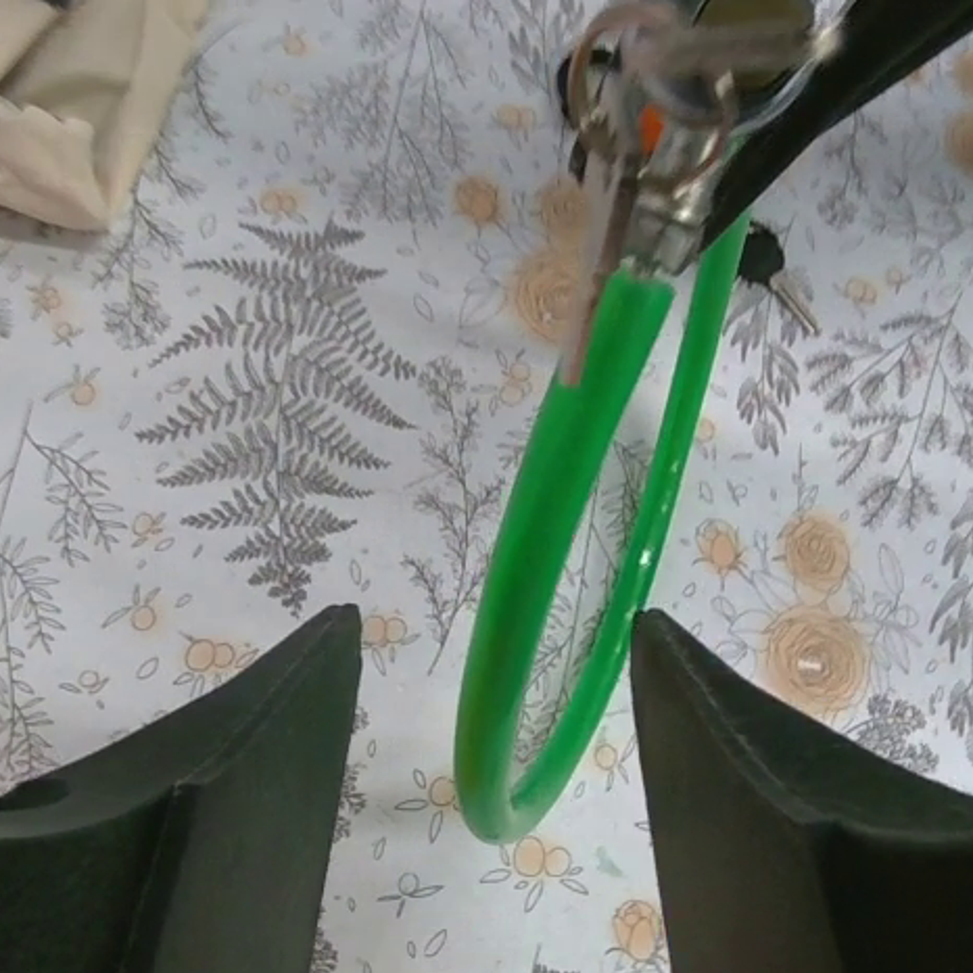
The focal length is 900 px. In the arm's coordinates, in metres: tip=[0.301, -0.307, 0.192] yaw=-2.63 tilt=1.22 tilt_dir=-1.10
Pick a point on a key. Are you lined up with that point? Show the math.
Key: pixel (773, 282)
Spot straight below the gripper: (496, 623)
Error right in the image: about 0.134 m
Error up in the image: about 0.186 m
Image right, in the arm's axes = (cos(yaw), sin(yaw)) = (cos(-2.63), sin(-2.63)) = (-0.872, -0.490)
Image up, in the arm's axes = (-sin(yaw), cos(yaw)) = (0.490, -0.872)
Move = error right * image right + error up * image up = 0.134 * (-0.872, -0.490) + 0.186 * (0.490, -0.872) = (-0.026, -0.228) m
New position = tip + move = (0.301, -0.307) + (-0.026, -0.228) = (0.275, -0.535) m
Length of the move = sqrt((-0.026)^2 + (-0.228)^2) = 0.229 m
Lined up (within 0.02 m)? 0.229 >= 0.02, so no
